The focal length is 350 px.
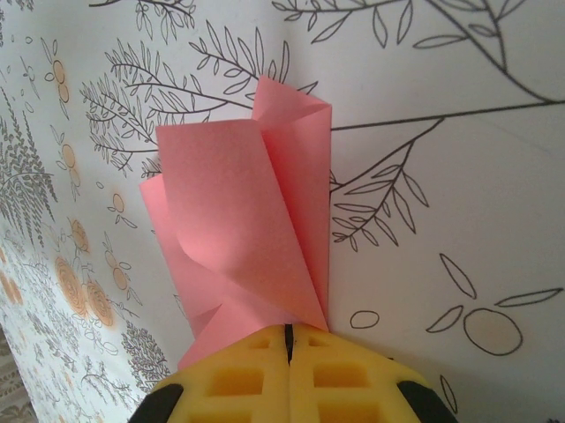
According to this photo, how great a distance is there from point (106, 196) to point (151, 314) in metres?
0.054

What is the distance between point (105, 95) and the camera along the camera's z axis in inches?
4.78

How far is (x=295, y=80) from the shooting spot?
7.2 cm

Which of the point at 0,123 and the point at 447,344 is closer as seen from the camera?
the point at 447,344

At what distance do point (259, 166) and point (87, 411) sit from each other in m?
0.317

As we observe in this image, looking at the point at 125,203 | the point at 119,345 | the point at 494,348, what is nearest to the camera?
the point at 494,348

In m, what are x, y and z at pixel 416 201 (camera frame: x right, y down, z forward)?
(0.024, -0.002, 0.063)

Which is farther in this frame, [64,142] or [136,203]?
[64,142]

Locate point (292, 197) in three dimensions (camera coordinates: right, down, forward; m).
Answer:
(0.002, -0.003, 0.079)

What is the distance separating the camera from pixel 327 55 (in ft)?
0.216

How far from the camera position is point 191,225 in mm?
83

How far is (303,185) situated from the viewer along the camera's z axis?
0.076 metres

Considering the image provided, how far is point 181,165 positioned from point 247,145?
1.6 cm

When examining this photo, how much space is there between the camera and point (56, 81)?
0.143 meters

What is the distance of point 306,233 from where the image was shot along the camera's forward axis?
3.14 inches

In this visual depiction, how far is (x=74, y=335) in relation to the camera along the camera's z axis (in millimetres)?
242

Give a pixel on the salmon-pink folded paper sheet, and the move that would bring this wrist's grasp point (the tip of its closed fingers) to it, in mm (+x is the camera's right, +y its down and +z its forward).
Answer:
(256, 221), offset (-8, -33, -13)

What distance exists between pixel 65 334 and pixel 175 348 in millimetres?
168
